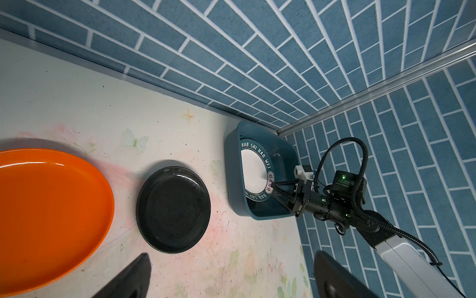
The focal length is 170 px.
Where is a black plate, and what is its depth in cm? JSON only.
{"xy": [172, 208], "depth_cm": 32.3}
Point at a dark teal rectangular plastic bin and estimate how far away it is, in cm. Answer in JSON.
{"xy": [242, 204], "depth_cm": 38.4}
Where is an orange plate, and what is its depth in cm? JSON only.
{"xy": [57, 199], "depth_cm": 22.0}
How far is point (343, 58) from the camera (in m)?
0.404
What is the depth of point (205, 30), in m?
0.281
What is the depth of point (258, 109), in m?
0.570
